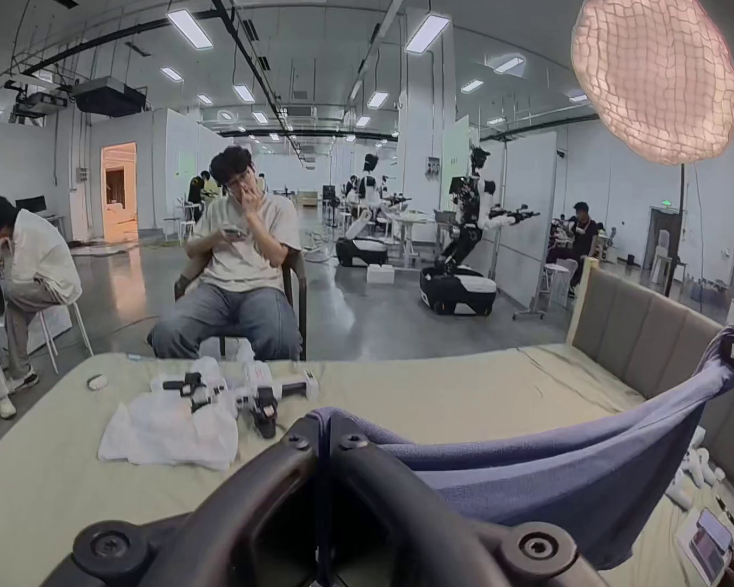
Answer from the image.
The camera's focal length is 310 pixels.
| depth to pixel x=573, y=259 | 3.77 metres |
| estimated depth of pixel x=484, y=418 | 0.78 metres |
| nearest pick (pixel x=136, y=310, pixel x=266, y=344) | Pixel x=266, y=344 |
